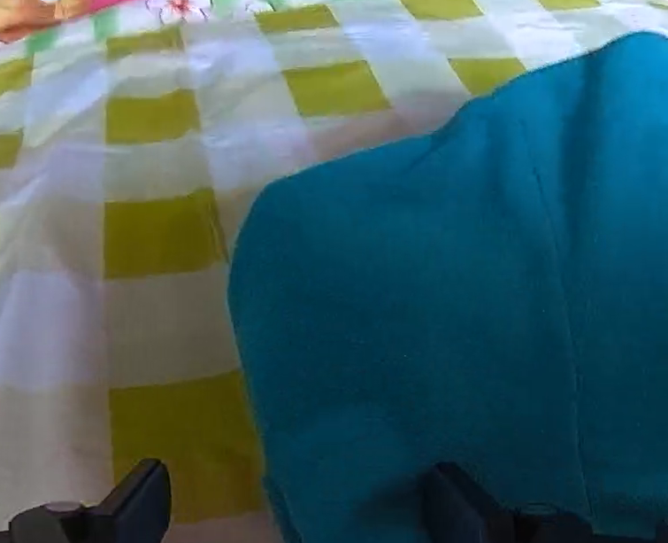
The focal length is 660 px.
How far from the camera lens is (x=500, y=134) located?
0.19 metres

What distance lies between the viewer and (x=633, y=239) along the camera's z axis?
17.1cm

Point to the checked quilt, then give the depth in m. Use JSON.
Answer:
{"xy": [147, 239], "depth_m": 0.277}

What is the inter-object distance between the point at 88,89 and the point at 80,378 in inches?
9.45

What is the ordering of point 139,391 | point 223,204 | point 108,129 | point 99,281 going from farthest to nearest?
point 108,129
point 223,204
point 99,281
point 139,391

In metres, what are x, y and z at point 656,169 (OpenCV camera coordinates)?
(0.099, -0.032, 0.184)

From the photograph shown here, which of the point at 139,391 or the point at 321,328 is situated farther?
the point at 139,391

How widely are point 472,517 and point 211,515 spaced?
10.8 centimetres

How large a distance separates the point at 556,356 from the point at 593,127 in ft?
0.27

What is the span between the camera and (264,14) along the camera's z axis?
460 mm

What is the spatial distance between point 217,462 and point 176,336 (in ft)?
0.19

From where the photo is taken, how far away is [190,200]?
0.30 m

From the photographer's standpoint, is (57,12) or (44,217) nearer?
(44,217)

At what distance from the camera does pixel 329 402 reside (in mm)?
148

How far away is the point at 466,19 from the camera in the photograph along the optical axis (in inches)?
17.83

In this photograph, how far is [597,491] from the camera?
0.13 meters

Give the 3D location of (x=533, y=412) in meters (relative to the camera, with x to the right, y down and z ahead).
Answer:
(0.045, 0.031, 0.142)

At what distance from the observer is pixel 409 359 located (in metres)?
0.15
